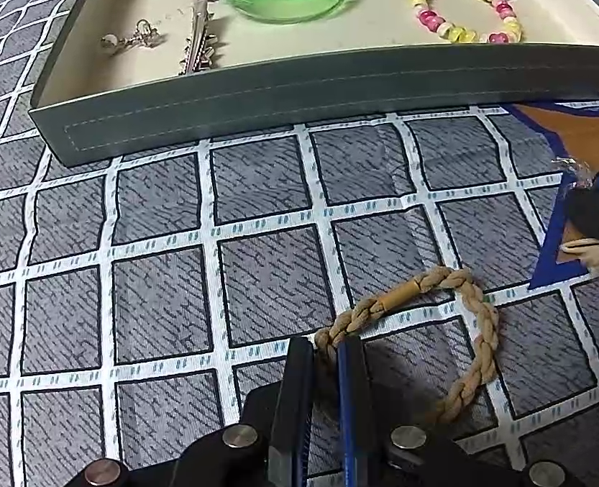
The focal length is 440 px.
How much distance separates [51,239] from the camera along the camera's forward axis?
15.4 centimetres

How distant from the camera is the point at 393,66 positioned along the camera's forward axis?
155 millimetres

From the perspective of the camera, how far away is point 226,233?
0.15 m

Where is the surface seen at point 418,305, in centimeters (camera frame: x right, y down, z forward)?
(3.7, 2.0, 13.5)

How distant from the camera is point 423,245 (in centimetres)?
14.5

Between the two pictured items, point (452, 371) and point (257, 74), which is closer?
point (452, 371)

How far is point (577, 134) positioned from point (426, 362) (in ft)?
0.43

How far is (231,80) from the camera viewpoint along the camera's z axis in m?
0.15

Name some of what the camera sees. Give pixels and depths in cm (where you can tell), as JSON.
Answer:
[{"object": "grey checked cloth", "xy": [35, 291], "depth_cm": 14.5}, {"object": "braided rope bracelet", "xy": [456, 318]}, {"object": "grey tray", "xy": [343, 96], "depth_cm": 16.5}, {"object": "small silver charm", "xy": [130, 39], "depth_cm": 21.1}, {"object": "pink-and-yellow bead bracelet", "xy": [464, 13]}, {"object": "silver clip", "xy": [198, 45], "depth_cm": 19.5}]

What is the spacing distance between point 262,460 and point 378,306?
0.07 metres

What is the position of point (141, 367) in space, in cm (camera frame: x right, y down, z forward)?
(-5.0, 3.9, 13.0)

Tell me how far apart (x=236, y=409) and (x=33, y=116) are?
0.435ft

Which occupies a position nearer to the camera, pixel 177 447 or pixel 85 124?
pixel 177 447

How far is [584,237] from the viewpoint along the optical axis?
141 millimetres

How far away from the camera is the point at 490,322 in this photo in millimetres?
127

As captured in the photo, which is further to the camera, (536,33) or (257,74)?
(536,33)

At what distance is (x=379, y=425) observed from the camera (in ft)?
0.26

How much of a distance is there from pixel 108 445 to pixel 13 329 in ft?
0.20
